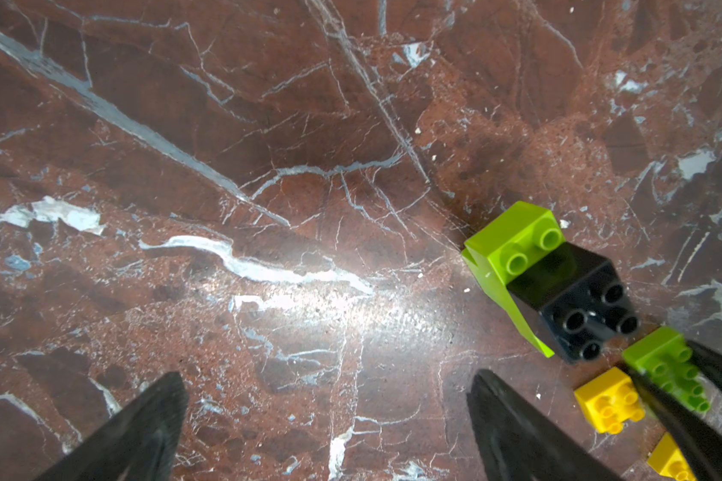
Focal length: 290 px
(1) To line up with the long lime-green studded plastic brick at pixel [521, 236], should the gripper slide right or left?
Solution: right
(2) Which horizontal side of the robot's hand does the yellow brick at pixel [607, 396] occupy in the photo?
Solution: right
(3) If the yellow brick at pixel [607, 396] were pushed to the long lime-green studded plastic brick at pixel [521, 236], would it move closer to the viewer or farther from the viewer?
Solution: closer
(4) In image coordinates, must the yellow brick at pixel [607, 396] move up or down to reach the long lime-green studded plastic brick at pixel [521, 236]?
Solution: up
